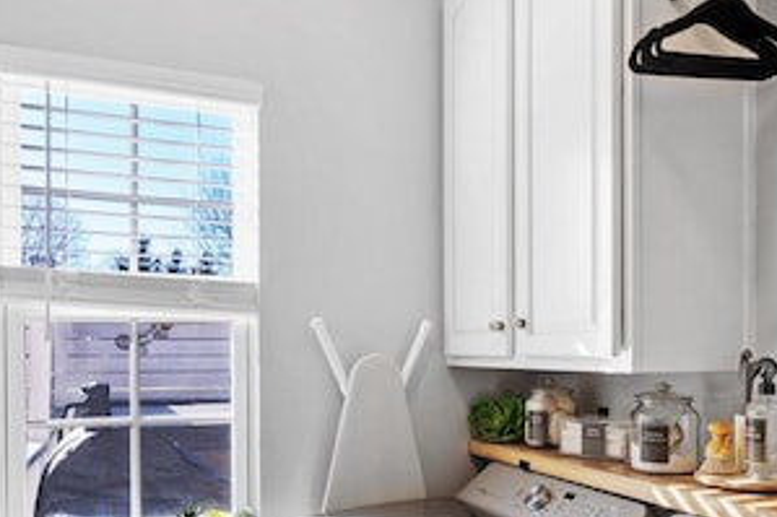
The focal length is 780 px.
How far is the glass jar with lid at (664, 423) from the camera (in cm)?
174.0
